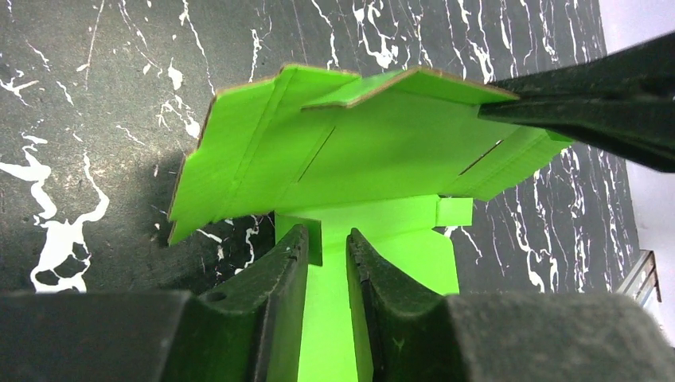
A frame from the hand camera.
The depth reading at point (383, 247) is 20 cm.
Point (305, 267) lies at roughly 15 cm from the camera.
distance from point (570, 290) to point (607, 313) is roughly 43 cm
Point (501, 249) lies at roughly 29 cm from the camera.
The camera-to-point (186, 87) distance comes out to 15 cm.
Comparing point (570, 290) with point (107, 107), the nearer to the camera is point (107, 107).
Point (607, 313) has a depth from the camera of 3 cm.
